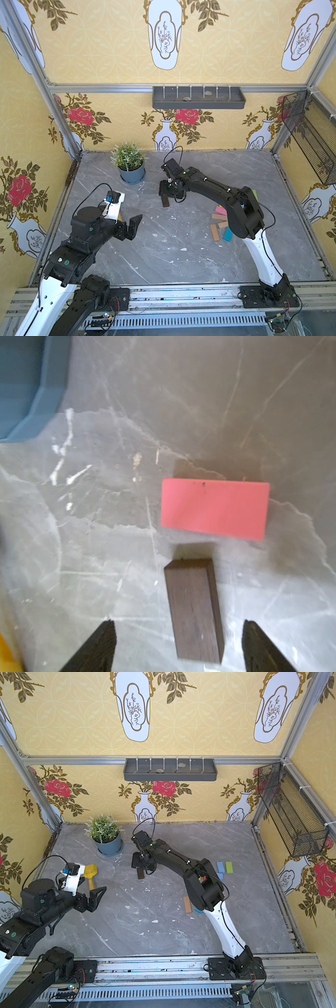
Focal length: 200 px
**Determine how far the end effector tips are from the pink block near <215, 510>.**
Around 2.4 in

